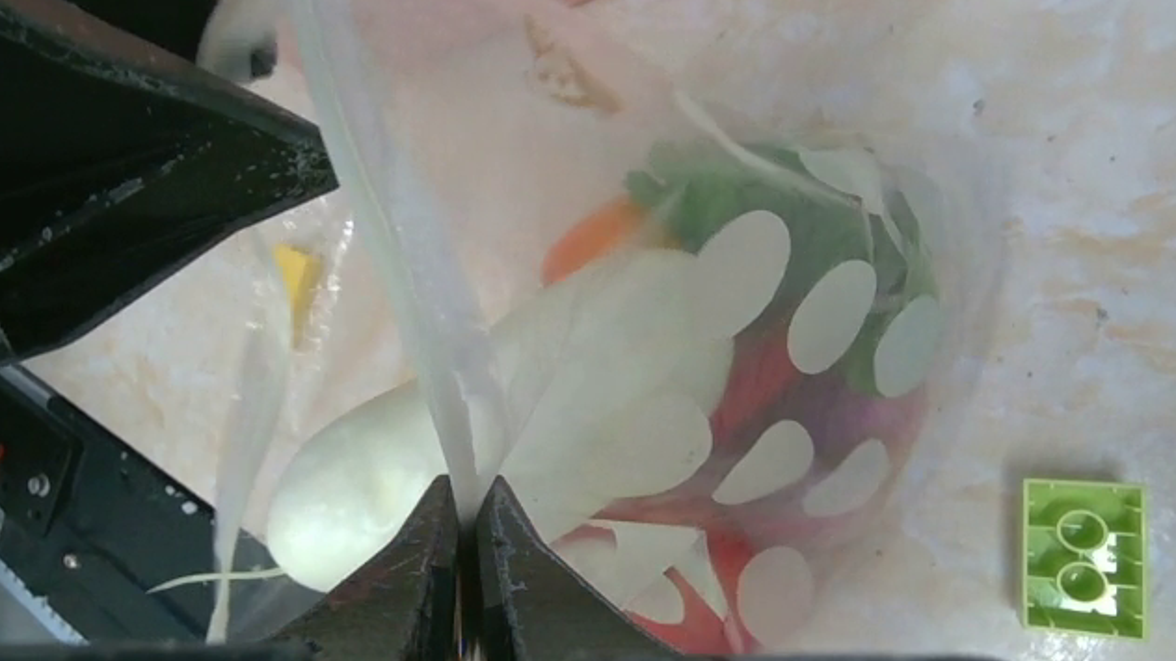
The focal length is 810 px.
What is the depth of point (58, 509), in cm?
50.1
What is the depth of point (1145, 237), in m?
0.262
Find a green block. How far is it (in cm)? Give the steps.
Position in the image: (1085, 537)
Opposite edges: (1083, 631), (1087, 482)
Size in the image = sqrt((1087 - 1083)**2 + (631 - 482)**2) = 149 px
Physical size ~ 4.6 cm
Distance from the camera = focal length * physical size / size in the image = 810 * 4.6 / 149 = 25.0 cm
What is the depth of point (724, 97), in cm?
32.9
